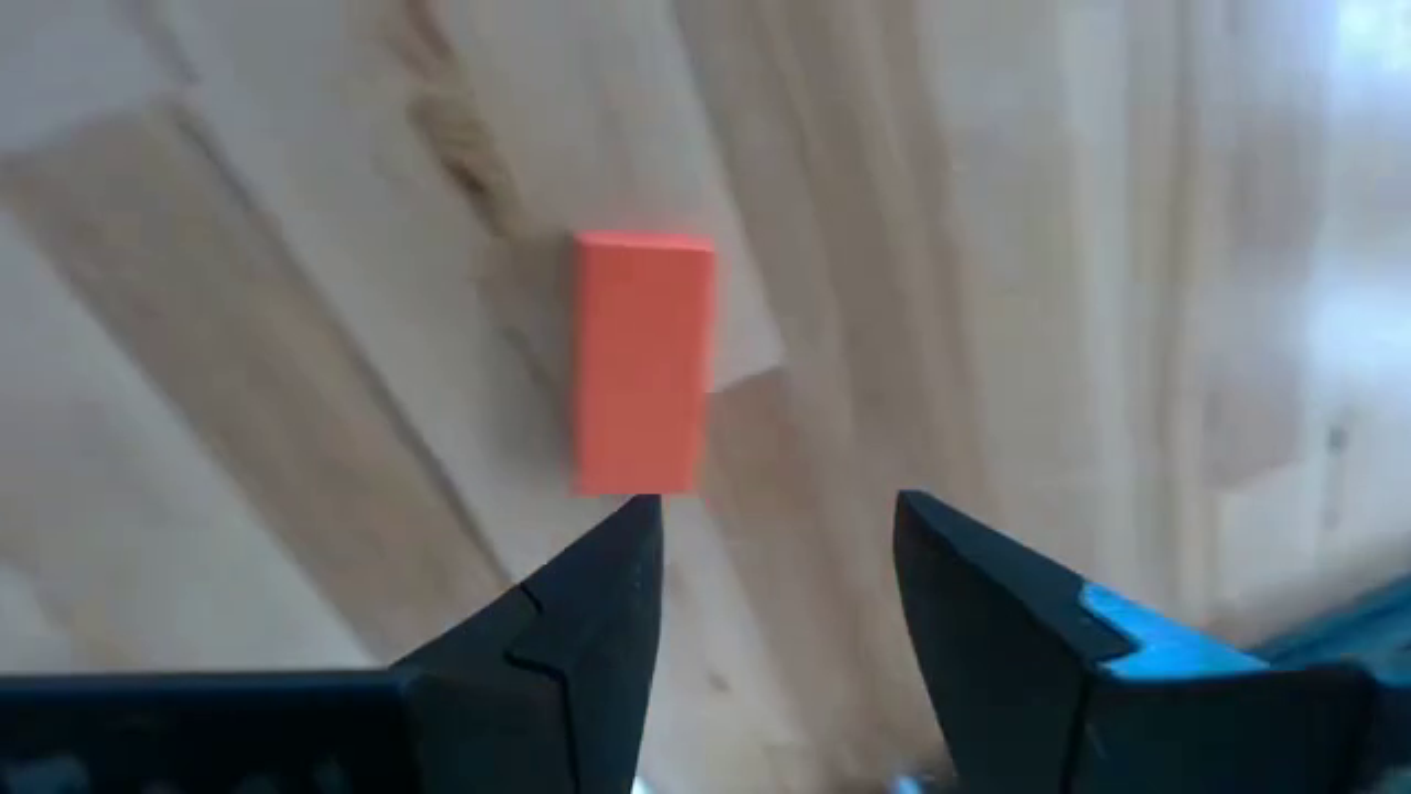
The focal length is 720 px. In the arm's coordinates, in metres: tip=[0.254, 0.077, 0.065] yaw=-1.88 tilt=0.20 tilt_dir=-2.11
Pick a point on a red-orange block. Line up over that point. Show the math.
Red-orange block: pixel (644, 272)
Where the gripper would land: (713, 373)
Error right in the picture ~ -0.014 m
Error up in the picture ~ 0.025 m
Picture right, in the arm's axes = (cos(yaw), sin(yaw)) = (cos(-1.88), sin(-1.88)) = (-0.304, -0.953)
Picture up, in the arm's axes = (-sin(yaw), cos(yaw)) = (0.953, -0.304)
Move = error right * picture right + error up * picture up = -0.014 * (-0.304, -0.953) + 0.025 * (0.953, -0.304) = (0.028, 0.006) m
New position = tip + move = (0.254, 0.077) + (0.028, 0.006) = (0.282, 0.083) m
Distance to move = sqrt(0.028**2 + 0.006**2) = 0.029 m
Lined up before the move (within 0.02 m)? 0.029 >= 0.02, so no
